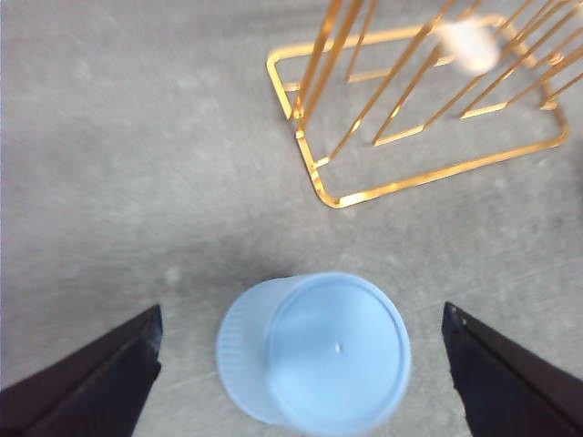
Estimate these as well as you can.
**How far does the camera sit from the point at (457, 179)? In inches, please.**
12.6 in

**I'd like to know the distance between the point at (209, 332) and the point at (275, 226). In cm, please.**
8.0 cm

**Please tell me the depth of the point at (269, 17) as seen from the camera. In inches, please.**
13.0 in

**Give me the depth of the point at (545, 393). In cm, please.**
8.0 cm

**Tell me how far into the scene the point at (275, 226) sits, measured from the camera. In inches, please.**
11.0 in

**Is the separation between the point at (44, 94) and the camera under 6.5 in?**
no

